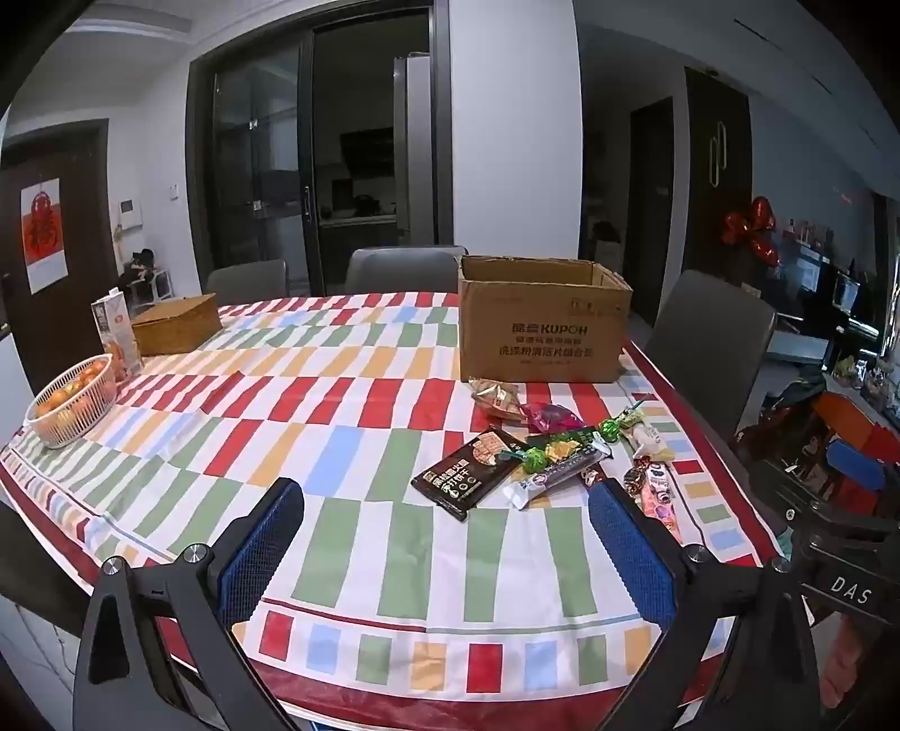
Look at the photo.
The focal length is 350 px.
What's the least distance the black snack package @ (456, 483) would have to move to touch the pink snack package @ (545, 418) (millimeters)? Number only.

20

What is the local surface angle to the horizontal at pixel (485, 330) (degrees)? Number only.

87

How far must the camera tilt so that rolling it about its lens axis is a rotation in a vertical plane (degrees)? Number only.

28

